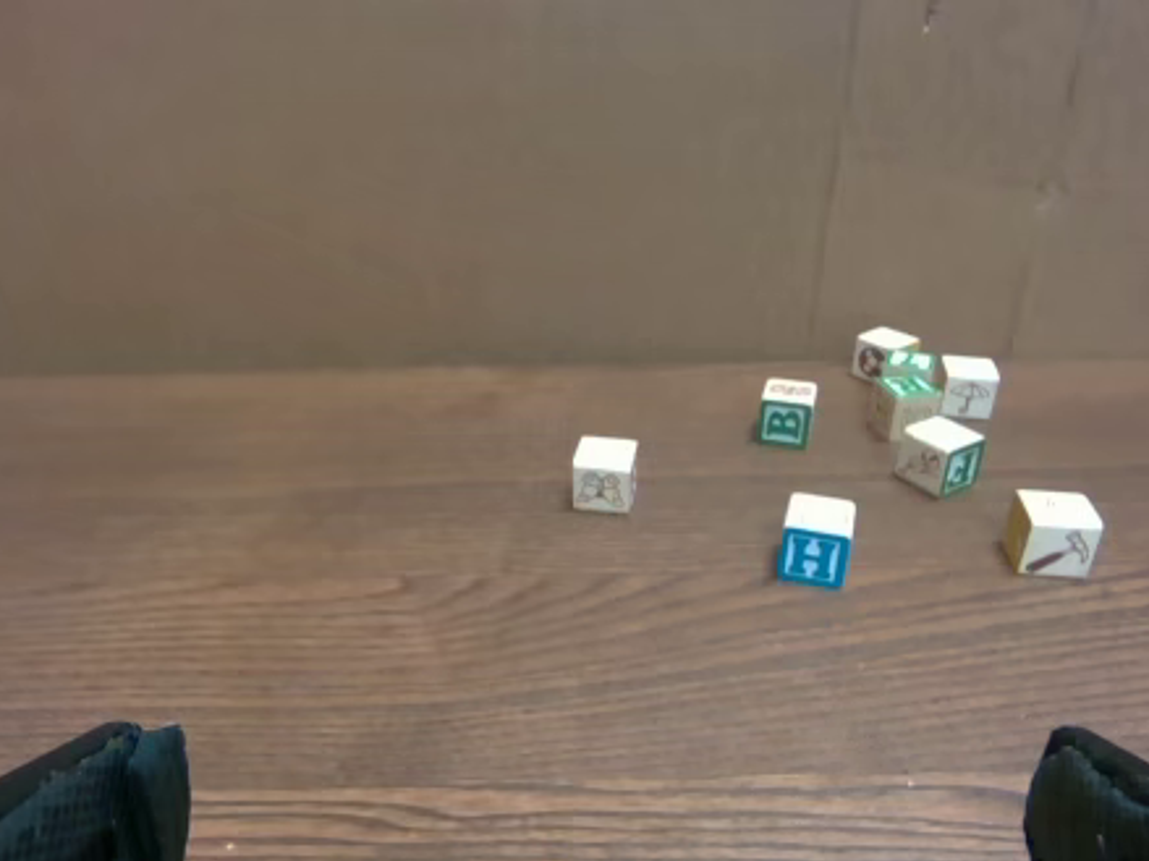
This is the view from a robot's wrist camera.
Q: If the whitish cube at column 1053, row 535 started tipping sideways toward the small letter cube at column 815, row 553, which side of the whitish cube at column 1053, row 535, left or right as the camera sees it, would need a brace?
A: left
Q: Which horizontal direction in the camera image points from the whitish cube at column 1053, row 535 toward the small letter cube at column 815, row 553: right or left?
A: left
